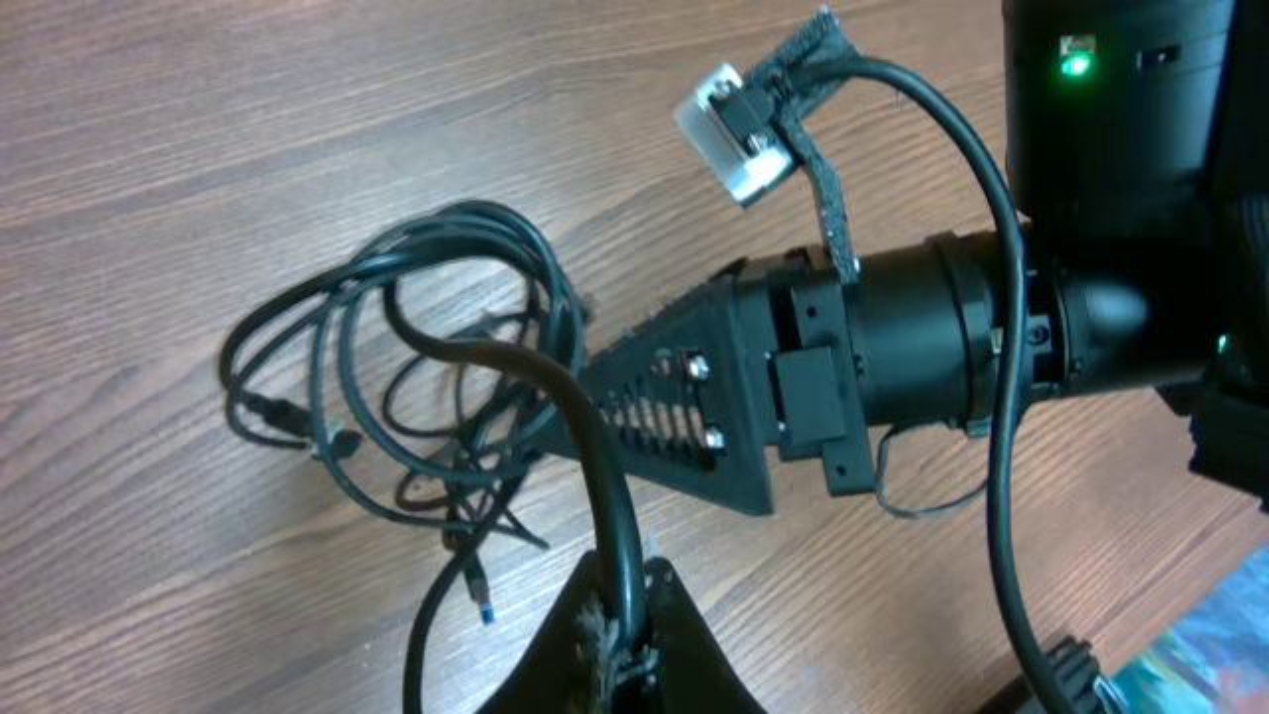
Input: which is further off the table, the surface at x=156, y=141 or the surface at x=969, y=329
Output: surface at x=969, y=329
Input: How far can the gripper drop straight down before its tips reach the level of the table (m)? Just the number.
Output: 0.336
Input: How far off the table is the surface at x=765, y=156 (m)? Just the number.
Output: 0.266
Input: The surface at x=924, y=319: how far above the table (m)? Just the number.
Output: 0.281
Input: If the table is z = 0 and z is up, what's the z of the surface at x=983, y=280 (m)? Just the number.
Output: 0.289
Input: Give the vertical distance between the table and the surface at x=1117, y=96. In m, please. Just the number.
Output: 0.330
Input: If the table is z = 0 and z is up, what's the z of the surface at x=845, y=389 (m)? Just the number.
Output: 0.281
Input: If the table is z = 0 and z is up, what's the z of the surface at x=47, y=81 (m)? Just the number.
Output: 0.000
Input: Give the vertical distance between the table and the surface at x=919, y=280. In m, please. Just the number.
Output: 0.279
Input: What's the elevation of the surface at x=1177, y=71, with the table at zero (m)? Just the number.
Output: 0.339
